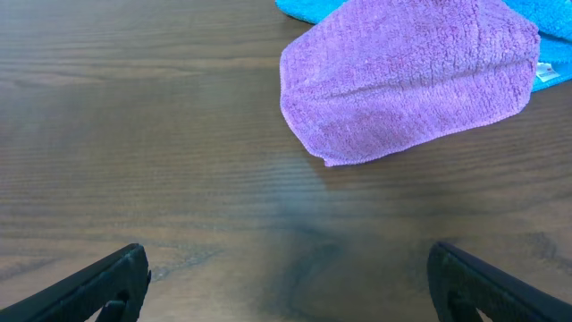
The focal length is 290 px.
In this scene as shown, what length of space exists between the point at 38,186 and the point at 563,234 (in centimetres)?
38.7

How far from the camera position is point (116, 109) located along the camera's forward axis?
276 mm

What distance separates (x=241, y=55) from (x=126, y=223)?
0.197 meters

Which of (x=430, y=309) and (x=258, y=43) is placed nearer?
(x=430, y=309)

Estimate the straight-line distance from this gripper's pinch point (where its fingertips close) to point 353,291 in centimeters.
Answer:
10.6

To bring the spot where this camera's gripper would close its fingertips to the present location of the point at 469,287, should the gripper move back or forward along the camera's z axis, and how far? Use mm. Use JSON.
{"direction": "back", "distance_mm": 24}

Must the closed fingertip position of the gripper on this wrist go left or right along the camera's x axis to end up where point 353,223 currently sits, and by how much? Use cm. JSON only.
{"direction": "right", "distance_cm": 4.9}

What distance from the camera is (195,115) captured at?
265 mm

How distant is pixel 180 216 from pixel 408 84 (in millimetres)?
204

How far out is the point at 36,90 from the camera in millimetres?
298

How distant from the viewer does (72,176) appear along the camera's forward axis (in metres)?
0.237

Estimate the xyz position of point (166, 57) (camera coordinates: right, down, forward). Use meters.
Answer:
(-0.127, -0.111, 0.314)

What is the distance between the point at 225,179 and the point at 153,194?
5.7 cm

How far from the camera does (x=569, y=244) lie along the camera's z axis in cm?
18.5

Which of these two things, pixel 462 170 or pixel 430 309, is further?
pixel 462 170

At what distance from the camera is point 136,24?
353 mm

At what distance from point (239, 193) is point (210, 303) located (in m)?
0.077

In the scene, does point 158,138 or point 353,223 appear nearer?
point 353,223

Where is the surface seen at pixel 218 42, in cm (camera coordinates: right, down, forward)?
(-7.2, -13.1, 32.3)

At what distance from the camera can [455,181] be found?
21.4 centimetres

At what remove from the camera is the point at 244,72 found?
29.3cm

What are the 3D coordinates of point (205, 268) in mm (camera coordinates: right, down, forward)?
(-52, 72, 192)

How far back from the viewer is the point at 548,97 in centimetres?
25.0

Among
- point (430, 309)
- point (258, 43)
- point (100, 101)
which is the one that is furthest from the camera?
point (258, 43)

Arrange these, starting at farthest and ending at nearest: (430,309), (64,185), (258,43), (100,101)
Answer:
(258,43), (100,101), (64,185), (430,309)

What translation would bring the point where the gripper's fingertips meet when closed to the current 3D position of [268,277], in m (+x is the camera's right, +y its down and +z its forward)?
(-0.009, 0.041, 0.091)

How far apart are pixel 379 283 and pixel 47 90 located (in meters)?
0.358
